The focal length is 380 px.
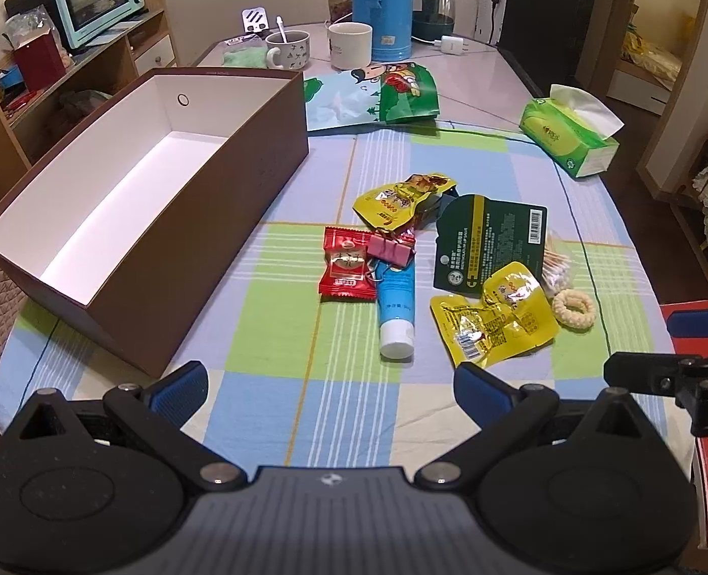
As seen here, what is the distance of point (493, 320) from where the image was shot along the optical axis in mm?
317

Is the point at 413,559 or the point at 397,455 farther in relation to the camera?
the point at 397,455

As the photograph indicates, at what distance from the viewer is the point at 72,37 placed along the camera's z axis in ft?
2.294

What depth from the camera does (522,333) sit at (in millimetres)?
315

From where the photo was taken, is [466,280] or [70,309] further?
[466,280]

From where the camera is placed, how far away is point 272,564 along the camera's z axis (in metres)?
0.040

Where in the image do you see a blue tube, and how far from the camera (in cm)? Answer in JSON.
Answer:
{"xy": [395, 313], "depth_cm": 31.0}

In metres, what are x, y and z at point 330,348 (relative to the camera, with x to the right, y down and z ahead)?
(-0.020, 0.052, 0.319)

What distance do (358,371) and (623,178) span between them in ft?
7.244

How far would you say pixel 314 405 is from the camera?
29.0cm

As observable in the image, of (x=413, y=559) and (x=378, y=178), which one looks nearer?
(x=413, y=559)

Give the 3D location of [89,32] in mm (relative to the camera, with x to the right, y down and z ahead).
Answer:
(-832, -813, 763)

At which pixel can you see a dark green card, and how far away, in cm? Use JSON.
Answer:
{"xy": [488, 245], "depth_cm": 33.6}

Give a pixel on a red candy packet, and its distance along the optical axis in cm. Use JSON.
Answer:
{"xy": [344, 268], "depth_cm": 34.3}

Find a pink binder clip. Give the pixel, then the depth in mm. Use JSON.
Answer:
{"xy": [392, 249], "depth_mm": 347}

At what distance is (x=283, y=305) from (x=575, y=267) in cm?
32.2

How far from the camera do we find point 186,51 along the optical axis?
3.977ft

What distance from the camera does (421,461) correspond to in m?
0.265

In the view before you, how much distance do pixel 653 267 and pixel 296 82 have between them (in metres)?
1.761

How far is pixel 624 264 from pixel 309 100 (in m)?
0.490

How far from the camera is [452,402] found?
0.960 feet

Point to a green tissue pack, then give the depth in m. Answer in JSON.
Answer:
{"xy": [569, 139], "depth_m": 0.440}

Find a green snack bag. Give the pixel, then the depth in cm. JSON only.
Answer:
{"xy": [372, 96], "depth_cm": 47.7}
